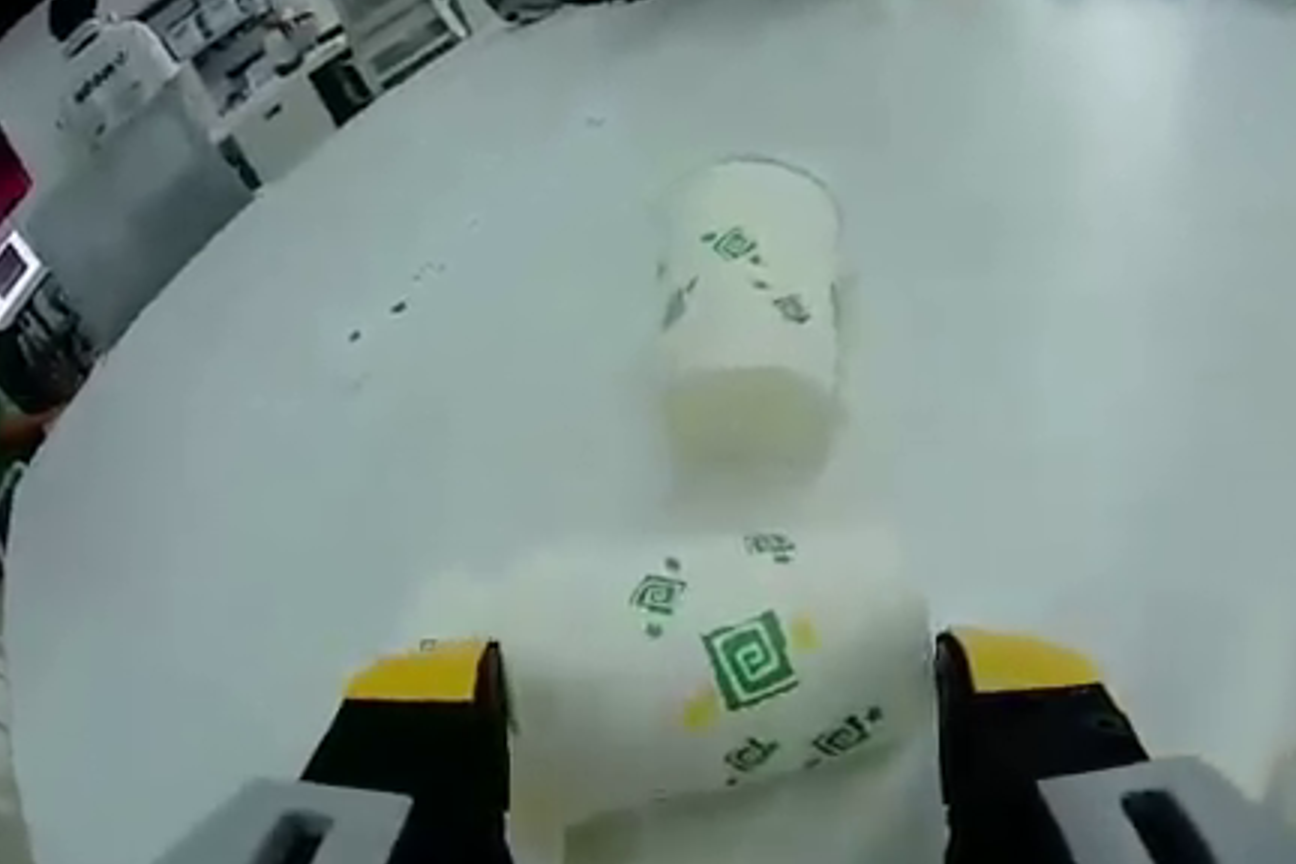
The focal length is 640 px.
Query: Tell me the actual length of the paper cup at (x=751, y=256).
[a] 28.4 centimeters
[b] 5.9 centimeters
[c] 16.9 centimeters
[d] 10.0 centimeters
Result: [d]
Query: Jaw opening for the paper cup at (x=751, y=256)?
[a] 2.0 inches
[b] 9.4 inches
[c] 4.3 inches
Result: [a]
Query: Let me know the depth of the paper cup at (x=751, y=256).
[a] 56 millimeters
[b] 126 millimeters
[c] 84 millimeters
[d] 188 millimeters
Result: [d]
